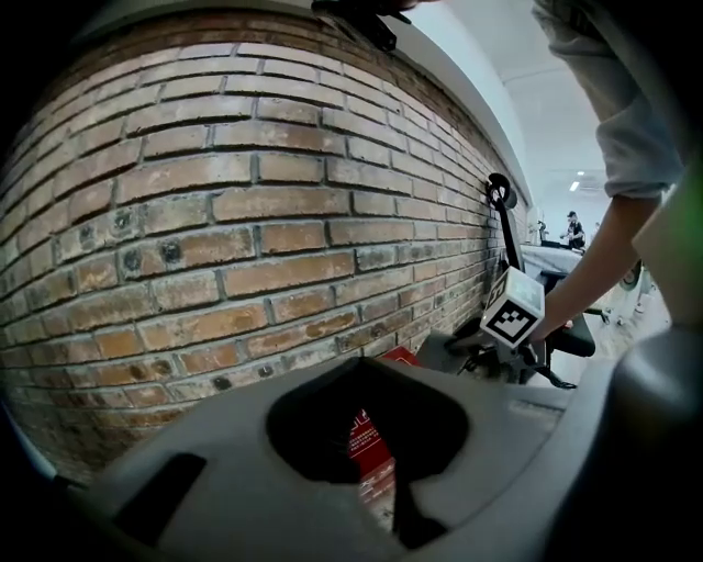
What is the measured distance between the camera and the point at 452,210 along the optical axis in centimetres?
50.9

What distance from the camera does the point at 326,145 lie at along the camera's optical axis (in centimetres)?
25.9

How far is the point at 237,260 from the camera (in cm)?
22.5

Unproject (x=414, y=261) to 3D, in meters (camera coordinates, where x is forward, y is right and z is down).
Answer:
(0.441, 0.166, -0.048)

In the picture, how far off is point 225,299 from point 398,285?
1.221 ft

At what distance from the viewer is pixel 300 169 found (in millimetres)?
247

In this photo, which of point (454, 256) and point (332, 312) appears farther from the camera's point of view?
point (454, 256)

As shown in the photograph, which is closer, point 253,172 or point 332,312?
point 253,172

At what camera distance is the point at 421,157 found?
1.286 ft

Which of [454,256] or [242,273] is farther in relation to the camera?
[454,256]

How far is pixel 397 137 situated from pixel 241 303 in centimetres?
50.4

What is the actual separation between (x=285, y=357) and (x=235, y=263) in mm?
194

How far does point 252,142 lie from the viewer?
195 mm

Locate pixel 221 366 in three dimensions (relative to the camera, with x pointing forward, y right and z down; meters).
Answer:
(0.227, -0.236, 0.155)

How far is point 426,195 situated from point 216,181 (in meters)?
0.486

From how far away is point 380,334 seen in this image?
416mm

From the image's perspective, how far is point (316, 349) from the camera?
325 mm

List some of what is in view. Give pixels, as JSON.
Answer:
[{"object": "red box", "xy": [368, 444]}]
